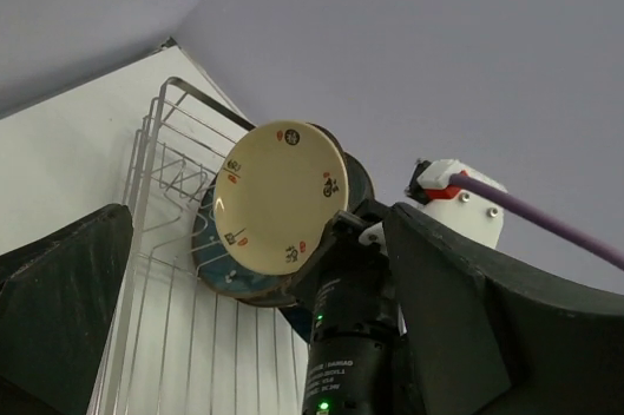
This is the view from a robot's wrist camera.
Find the left/right offset of the cream plate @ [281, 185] relative to the tips of the gripper. Measure in inches. Digits only. Use signs: + is left.
-0.5
State whether the rack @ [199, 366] appears left or right of the gripper.
left
If I'm looking through this camera, how far away is the rack? Measure in inches. Digits only.
18.3
